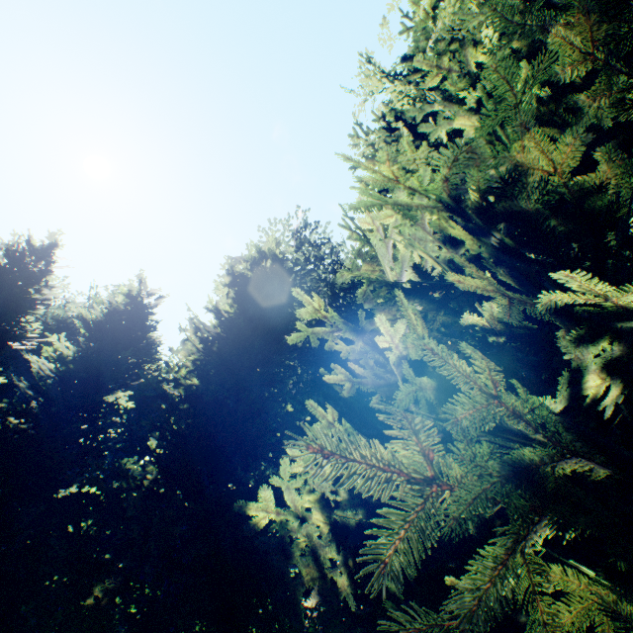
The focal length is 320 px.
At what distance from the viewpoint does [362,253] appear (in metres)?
9.09

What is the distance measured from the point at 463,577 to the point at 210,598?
389 inches

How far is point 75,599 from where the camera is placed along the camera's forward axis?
794 cm

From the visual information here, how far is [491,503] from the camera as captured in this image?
1.71 m

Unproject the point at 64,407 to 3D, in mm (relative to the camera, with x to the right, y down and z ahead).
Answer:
(-8214, 2985, 10328)

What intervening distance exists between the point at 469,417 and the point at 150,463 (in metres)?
10.4

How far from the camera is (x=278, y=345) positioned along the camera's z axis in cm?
1259

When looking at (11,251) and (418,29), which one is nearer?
(418,29)

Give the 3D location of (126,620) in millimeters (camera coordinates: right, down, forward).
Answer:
(-3969, 6340, 6598)

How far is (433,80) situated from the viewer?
22.6 feet

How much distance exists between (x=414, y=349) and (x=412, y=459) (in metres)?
1.91

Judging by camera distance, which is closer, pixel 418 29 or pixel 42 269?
pixel 418 29

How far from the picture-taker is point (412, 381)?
3219 millimetres

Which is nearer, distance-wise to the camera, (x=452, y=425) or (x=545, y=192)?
(x=452, y=425)

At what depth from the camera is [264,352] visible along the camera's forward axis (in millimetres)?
12570

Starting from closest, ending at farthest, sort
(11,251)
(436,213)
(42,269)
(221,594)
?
(436,213) < (221,594) < (11,251) < (42,269)

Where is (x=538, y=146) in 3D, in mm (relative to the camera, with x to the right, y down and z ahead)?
(2175, -1661, 3100)

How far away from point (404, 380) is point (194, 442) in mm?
7661

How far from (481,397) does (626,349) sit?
4.39 ft

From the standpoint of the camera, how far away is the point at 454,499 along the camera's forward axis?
1657mm

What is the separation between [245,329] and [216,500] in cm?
563

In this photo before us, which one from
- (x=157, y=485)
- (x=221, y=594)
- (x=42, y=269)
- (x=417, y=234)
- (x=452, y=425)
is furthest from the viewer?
(x=42, y=269)

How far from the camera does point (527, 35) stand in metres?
3.47
